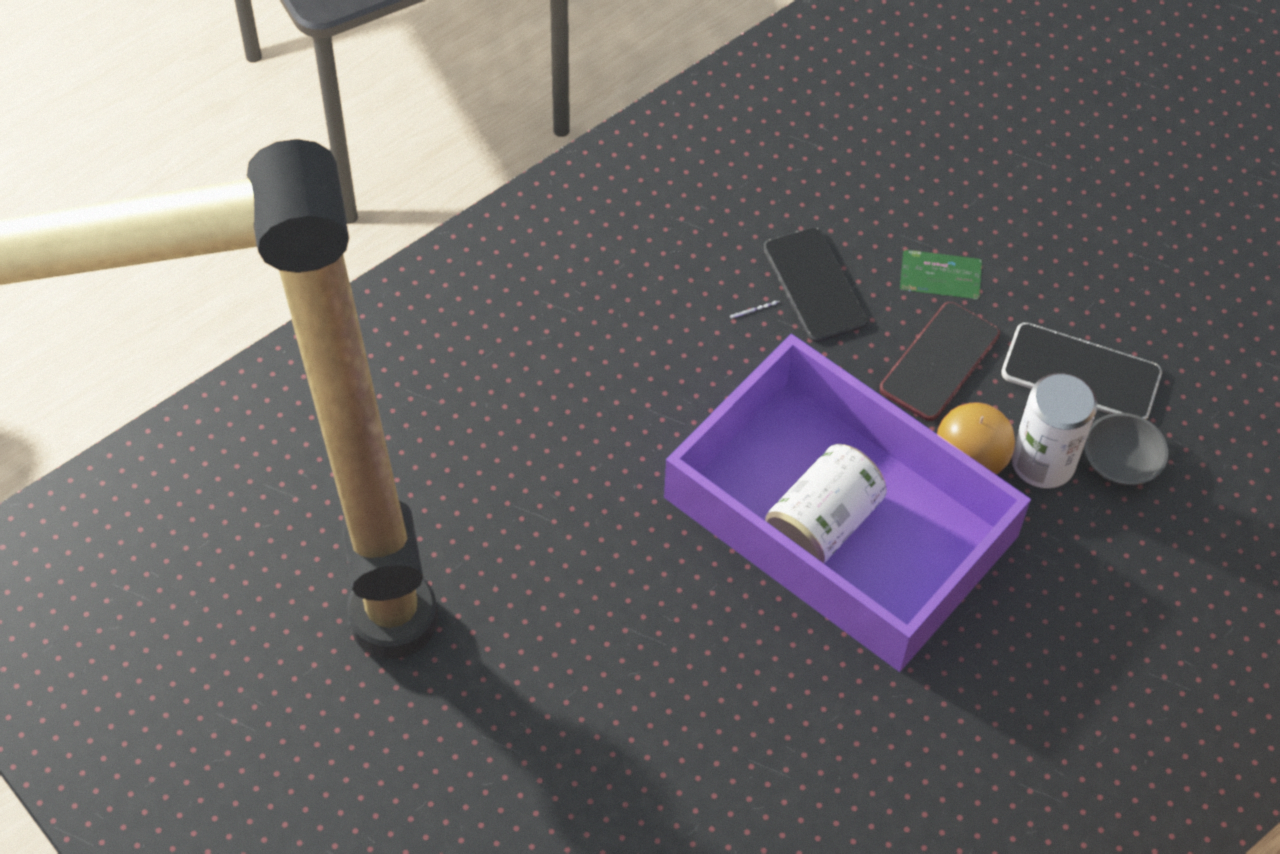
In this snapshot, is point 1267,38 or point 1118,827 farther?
point 1267,38

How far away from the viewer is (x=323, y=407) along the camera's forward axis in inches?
70.23

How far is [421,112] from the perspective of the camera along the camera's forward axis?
11.817 ft

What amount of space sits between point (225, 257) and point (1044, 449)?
1659 mm

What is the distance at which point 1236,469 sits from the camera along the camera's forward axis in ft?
7.443

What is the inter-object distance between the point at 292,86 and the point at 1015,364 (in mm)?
1700

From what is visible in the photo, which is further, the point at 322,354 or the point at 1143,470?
the point at 1143,470

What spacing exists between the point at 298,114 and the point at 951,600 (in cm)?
182.6

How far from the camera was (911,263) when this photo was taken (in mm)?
2400

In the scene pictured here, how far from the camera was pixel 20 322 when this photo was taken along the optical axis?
3.366m

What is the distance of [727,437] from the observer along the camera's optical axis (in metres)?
2.258

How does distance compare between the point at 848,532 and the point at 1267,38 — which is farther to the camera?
the point at 1267,38

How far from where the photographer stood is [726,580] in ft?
7.180

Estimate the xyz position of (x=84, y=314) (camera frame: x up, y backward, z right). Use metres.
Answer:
(0.173, -3.376, -0.855)

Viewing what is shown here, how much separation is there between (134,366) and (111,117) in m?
0.497

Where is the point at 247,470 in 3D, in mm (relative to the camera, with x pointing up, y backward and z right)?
(-45, -2246, -402)

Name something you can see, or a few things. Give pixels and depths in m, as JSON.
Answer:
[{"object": "phone", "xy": [1086, 361], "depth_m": 2.327}, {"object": "bowl", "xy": [1126, 449], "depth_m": 2.274}]

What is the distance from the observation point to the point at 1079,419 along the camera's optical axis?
7.062ft
